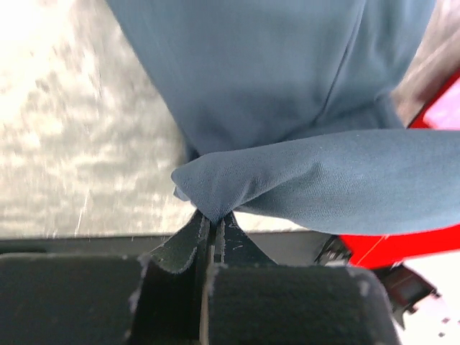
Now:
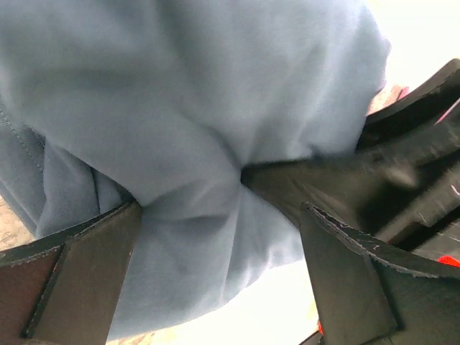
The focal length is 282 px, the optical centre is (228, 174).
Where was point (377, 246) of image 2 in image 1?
on the gripper
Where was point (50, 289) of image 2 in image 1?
on the gripper
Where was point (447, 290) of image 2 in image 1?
on the gripper
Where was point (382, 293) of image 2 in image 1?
on the gripper
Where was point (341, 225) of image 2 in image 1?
on the gripper
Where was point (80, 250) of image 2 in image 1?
on the gripper
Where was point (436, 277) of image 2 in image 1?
on the gripper
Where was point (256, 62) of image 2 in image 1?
out of view
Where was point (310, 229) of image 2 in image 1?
on the gripper
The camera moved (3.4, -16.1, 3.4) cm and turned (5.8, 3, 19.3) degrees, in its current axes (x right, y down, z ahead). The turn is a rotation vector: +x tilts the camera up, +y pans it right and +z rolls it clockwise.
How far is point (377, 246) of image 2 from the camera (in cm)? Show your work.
In image 1: it moves with the camera, so can't triangulate
Estimated depth ≈ 8.7 cm
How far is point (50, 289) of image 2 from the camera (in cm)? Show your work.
In image 1: it moves with the camera, so can't triangulate
Estimated depth ≈ 7.7 cm
